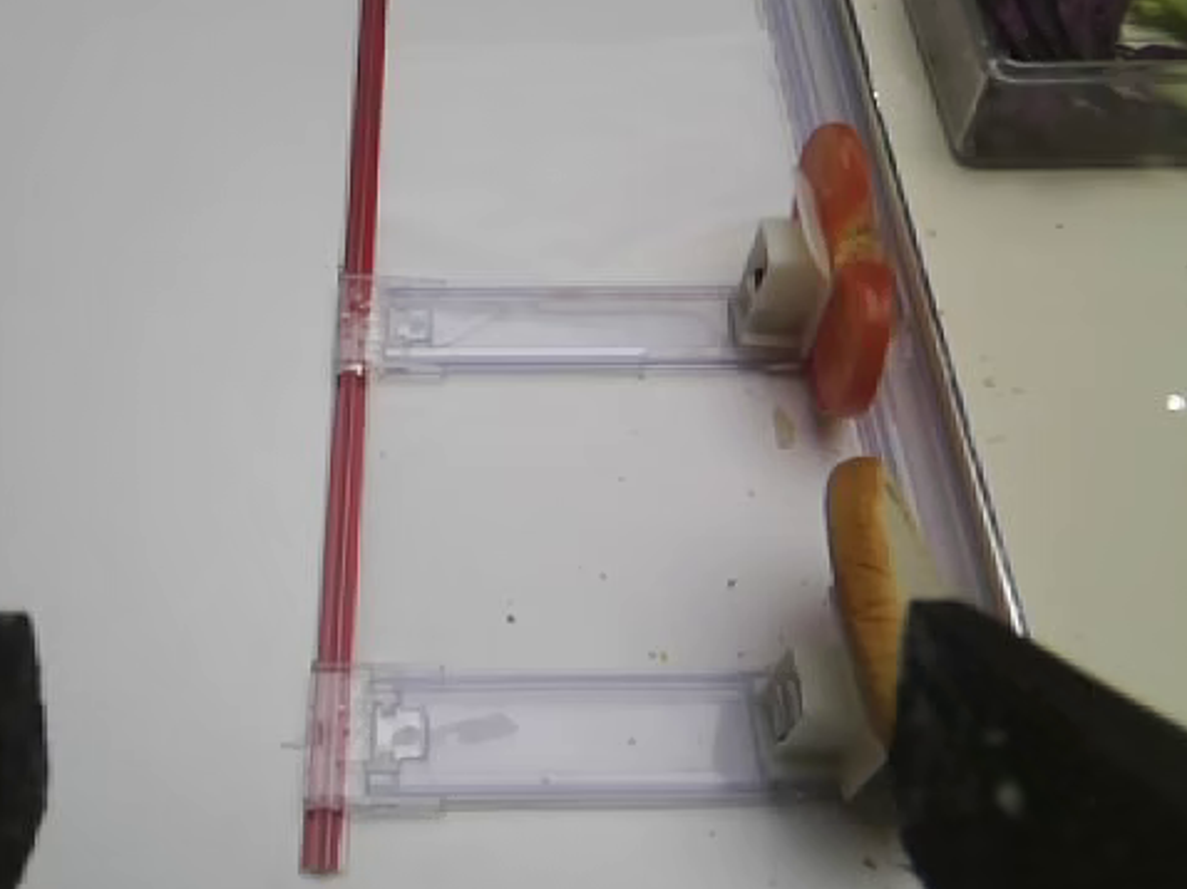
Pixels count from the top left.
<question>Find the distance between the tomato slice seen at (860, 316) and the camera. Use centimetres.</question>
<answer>Somewhere near 34.3 cm.</answer>
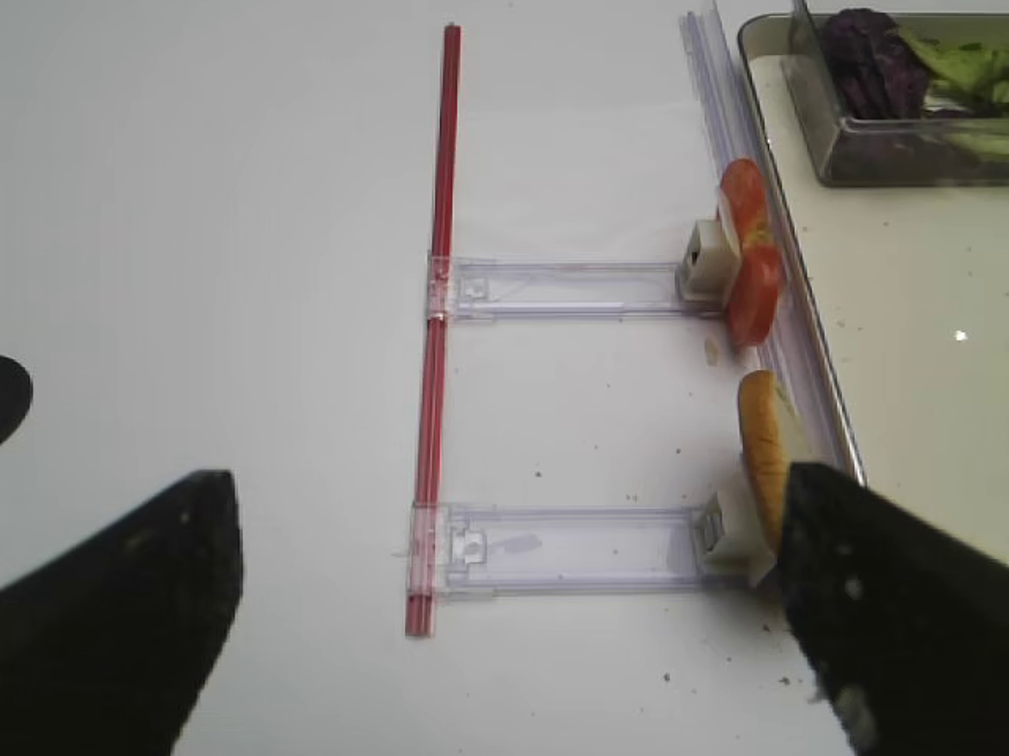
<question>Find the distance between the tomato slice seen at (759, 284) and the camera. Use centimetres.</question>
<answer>Somewhere near 34.3 cm.</answer>
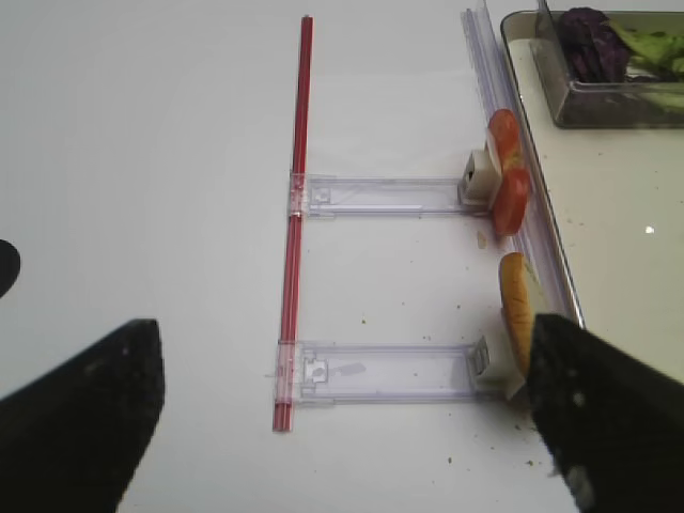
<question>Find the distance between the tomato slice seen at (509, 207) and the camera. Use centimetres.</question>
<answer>Somewhere near 34.7 cm.</answer>
